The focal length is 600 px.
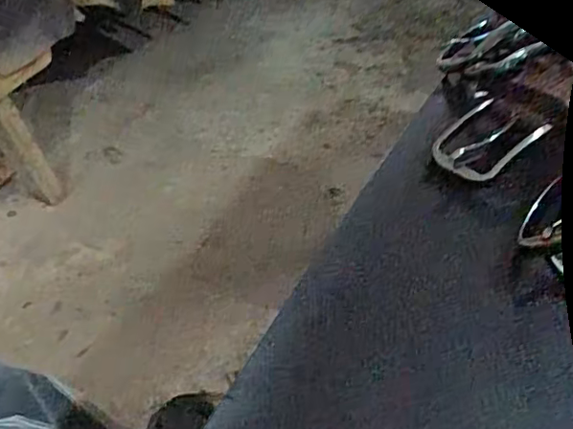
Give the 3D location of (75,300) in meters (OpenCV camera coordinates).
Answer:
(-0.489, 0.198, 1.398)

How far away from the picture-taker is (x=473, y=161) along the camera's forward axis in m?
0.325

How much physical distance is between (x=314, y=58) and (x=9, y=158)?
3.979ft

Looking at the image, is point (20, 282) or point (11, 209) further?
point (11, 209)

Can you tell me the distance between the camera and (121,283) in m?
1.460

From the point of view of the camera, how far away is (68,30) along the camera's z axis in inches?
60.52

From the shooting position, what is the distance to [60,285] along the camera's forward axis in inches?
55.72

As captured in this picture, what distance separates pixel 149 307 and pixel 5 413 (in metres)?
0.822

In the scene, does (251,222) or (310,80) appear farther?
(310,80)

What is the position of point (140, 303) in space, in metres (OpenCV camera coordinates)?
(-0.329, 0.200, 1.362)

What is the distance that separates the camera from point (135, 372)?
123.9cm

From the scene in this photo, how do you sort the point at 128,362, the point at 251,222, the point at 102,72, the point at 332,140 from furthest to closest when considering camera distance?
the point at 102,72 → the point at 332,140 → the point at 251,222 → the point at 128,362

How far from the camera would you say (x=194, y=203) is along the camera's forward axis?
1.590 m

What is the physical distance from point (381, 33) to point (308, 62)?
32.9 cm

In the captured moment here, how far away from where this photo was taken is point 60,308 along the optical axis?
4.493 feet

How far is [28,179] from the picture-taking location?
169.4 cm

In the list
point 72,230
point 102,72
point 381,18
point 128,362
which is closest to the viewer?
point 128,362

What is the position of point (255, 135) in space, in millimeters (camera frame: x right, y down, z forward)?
(-97, -247, 1889)

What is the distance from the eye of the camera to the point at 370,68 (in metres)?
2.228

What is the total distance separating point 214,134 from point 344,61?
2.229ft

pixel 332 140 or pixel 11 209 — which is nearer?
pixel 11 209

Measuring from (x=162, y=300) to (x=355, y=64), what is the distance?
1.320 metres

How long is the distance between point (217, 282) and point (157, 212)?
34.8cm
